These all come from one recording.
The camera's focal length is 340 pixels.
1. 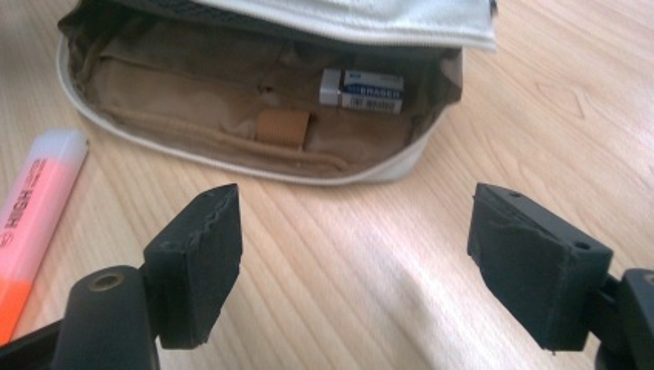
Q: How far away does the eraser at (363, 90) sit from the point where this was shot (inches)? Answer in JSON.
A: {"answer_in": 6.7}
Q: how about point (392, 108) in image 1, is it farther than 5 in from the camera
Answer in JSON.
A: {"answer": true}
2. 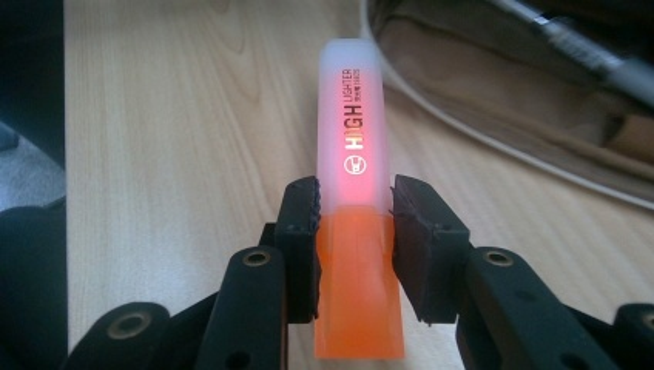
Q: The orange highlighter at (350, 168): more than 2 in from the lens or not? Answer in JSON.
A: {"answer": true}
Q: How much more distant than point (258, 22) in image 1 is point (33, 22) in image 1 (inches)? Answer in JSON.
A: {"answer_in": 3.1}
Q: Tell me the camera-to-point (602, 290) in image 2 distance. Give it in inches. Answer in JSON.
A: {"answer_in": 4.9}
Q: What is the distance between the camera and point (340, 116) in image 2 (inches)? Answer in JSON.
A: {"answer_in": 4.1}
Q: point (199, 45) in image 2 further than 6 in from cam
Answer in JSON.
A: {"answer": true}
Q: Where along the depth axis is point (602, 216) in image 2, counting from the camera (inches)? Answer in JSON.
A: {"answer_in": 5.3}
